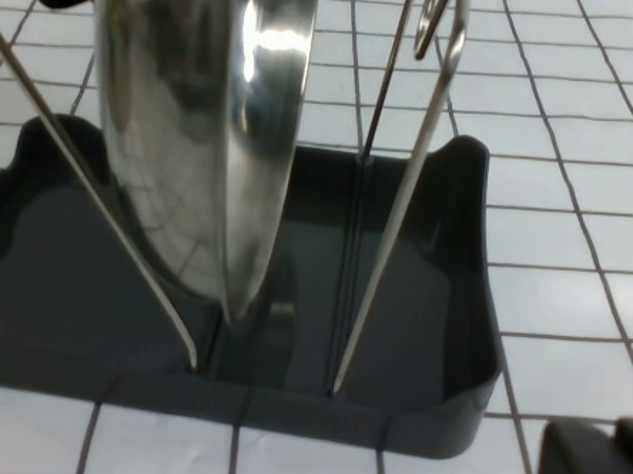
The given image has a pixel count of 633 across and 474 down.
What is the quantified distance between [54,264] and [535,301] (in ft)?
0.66

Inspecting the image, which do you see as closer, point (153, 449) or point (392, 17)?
point (153, 449)

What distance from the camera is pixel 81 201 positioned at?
38.4cm

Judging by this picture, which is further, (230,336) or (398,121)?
(398,121)

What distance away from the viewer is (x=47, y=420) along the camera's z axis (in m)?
0.29

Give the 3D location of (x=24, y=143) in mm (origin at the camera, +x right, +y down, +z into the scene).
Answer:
(-132, -43, 386)

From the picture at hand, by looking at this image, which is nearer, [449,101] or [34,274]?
[34,274]

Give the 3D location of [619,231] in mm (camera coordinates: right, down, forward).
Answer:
(140, -3, 414)

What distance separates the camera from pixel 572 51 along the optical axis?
54.3 cm

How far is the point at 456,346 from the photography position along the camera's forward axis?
341 millimetres

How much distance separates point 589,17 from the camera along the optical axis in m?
0.58

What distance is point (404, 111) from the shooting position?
0.47 m

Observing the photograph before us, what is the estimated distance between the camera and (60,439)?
0.29 m

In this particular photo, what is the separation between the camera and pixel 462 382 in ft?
1.07

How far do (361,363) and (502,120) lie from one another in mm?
201

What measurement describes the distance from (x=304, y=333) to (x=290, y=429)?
4.8cm

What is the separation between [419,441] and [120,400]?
0.10m
